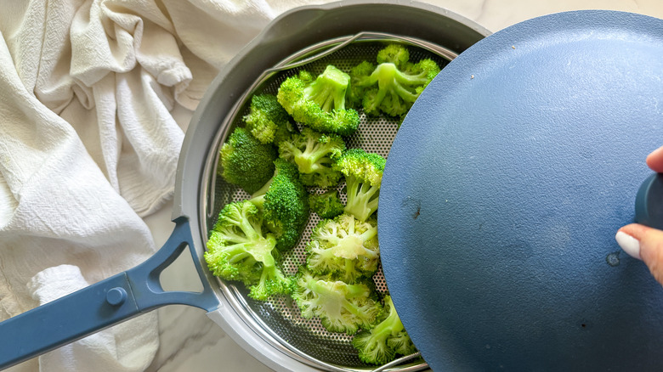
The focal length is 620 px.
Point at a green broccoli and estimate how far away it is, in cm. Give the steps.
Pixel: (246, 251)
Edges: (221, 210), (271, 295)
Size in the image = √((271 − 221)² + (295 − 210)²) = 99 px
True size ≈ 6.8 cm
Depth = focal length × true size / size in the image = 620 × 6.8 / 99 = 42.6 cm
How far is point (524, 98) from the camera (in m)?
0.32
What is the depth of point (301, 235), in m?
0.45
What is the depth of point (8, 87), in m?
0.47
